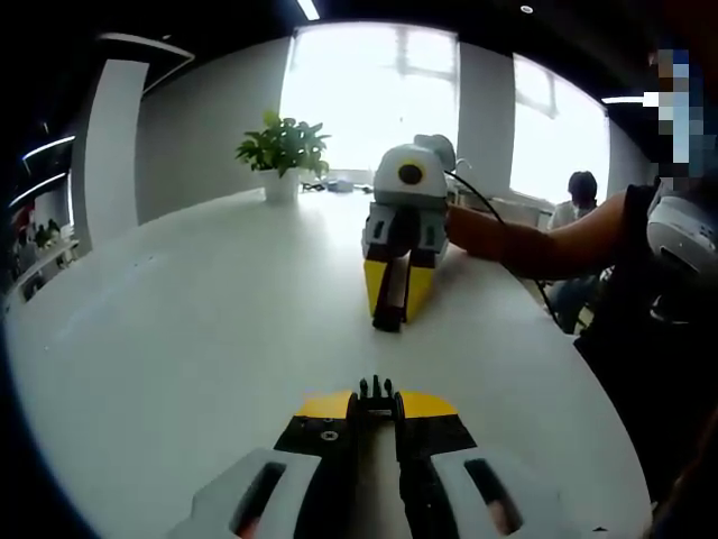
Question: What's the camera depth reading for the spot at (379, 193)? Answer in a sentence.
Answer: The spot at (379, 193) appears at a camera distance of 0.221 metres.

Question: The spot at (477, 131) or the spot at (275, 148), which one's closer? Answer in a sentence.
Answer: Of the spot at (275, 148) and the spot at (477, 131), the camera is closer to the spot at (275, 148).

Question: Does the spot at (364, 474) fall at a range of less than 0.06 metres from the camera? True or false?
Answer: False

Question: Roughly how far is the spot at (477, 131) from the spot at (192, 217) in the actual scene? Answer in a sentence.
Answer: The 3D distance between the spot at (477, 131) and the spot at (192, 217) comes to 2.475 metres.

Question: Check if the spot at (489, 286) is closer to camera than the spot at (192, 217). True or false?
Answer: True

